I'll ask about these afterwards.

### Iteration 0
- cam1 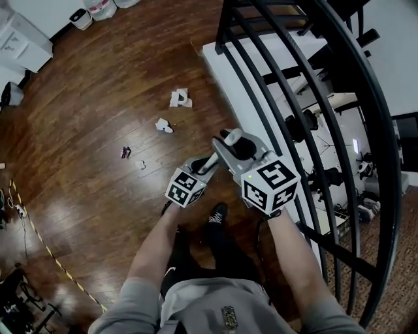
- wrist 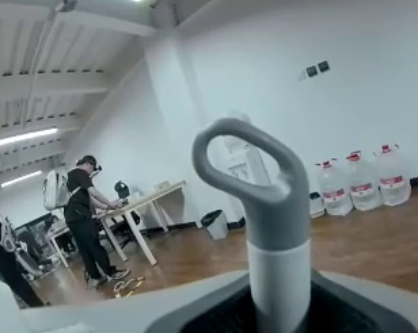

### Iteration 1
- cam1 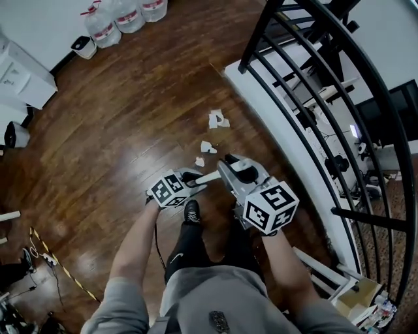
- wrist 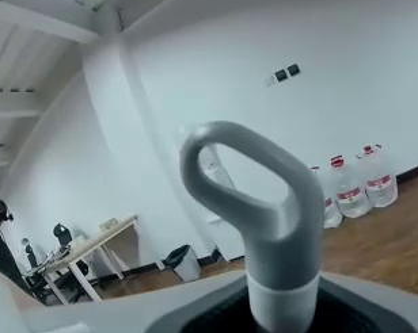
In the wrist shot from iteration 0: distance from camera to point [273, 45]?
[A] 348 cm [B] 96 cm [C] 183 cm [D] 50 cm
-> [C]
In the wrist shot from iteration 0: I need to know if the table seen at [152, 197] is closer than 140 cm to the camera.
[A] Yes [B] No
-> [B]
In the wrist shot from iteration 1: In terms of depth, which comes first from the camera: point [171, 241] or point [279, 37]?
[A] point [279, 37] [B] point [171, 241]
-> [A]
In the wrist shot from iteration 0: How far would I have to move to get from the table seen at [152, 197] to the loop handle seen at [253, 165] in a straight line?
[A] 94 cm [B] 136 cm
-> [B]
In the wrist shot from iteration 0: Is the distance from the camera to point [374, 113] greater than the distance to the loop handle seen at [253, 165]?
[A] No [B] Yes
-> [A]
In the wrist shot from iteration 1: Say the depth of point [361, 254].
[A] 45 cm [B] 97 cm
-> [B]
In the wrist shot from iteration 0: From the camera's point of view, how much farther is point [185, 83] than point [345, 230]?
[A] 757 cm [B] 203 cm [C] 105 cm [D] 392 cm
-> [C]
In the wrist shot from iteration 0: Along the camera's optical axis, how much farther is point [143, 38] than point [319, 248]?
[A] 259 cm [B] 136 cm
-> [B]
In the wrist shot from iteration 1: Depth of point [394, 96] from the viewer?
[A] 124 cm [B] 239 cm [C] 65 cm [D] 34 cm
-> [A]
